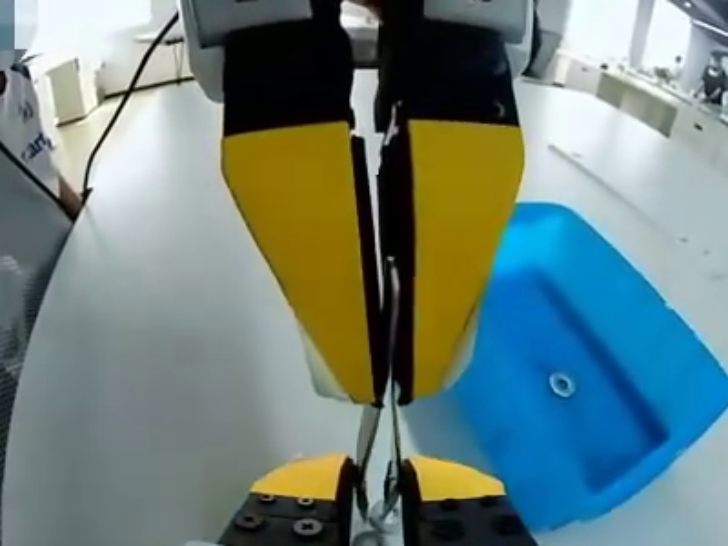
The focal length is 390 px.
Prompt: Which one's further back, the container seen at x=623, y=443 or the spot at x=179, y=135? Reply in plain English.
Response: Looking at the container seen at x=623, y=443 and the spot at x=179, y=135, the one further back is the spot at x=179, y=135.

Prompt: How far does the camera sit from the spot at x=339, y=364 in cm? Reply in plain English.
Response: Relative to the camera, the spot at x=339, y=364 sits at a depth of 6.1 centimeters.

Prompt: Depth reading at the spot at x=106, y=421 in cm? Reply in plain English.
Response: In camera coordinates, the spot at x=106, y=421 has a depth of 14.9 centimeters.

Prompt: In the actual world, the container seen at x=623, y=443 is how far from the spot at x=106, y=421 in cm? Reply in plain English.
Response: The straight-line distance between the container seen at x=623, y=443 and the spot at x=106, y=421 is 26.1 centimeters.

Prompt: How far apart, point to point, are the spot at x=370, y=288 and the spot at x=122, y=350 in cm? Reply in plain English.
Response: The direct distance between the spot at x=370, y=288 and the spot at x=122, y=350 works out to 18.8 centimeters.

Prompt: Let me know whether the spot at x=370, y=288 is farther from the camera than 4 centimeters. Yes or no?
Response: yes

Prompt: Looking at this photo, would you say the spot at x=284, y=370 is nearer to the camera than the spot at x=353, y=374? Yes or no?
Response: no

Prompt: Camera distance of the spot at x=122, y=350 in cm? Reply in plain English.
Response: The estimated depth of the spot at x=122, y=350 from the camera is 18.3 centimeters.

